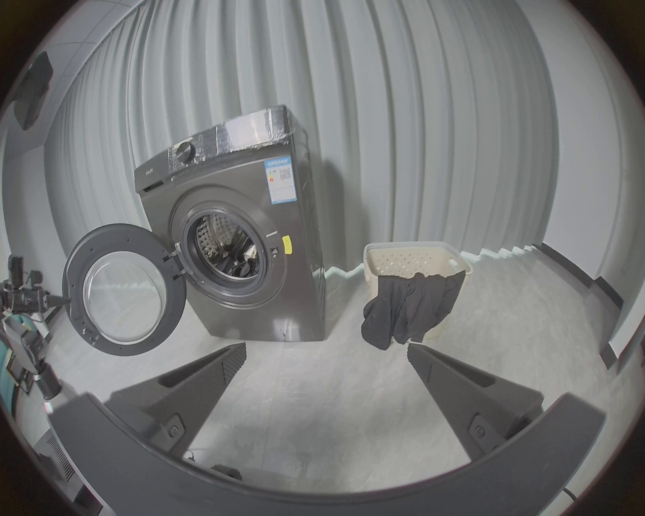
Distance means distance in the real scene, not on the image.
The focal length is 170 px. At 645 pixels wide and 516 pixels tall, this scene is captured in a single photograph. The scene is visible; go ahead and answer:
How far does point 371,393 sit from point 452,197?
1189 millimetres

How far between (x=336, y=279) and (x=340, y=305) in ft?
0.792

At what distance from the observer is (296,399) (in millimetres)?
518

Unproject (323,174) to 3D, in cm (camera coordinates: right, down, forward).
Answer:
(0.1, -47.0, 93.0)

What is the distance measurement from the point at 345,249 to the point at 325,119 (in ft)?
2.463

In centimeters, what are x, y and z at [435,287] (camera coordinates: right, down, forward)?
(35.4, 9.3, 48.6)

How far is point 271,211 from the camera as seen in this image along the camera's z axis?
0.449m

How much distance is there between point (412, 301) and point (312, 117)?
971 millimetres

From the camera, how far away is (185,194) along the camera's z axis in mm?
432

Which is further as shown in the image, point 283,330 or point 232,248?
point 232,248

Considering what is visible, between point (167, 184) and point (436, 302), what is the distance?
0.923 m

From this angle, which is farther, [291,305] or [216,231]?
[216,231]

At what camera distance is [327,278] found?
1156mm

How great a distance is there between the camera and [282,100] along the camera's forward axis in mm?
706

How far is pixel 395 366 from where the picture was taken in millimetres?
585

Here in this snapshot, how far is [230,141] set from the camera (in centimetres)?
35.4

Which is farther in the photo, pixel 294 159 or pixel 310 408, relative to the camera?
pixel 310 408

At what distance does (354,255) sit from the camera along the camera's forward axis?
3.708ft

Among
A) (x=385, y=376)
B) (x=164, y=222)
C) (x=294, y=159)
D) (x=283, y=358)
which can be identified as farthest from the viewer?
(x=283, y=358)

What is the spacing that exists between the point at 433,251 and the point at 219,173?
850 millimetres

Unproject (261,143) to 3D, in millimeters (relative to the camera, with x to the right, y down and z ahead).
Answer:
(-144, -268, 356)

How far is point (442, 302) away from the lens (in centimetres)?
49.7

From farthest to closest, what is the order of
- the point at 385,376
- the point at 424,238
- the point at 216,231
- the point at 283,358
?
the point at 424,238, the point at 216,231, the point at 283,358, the point at 385,376
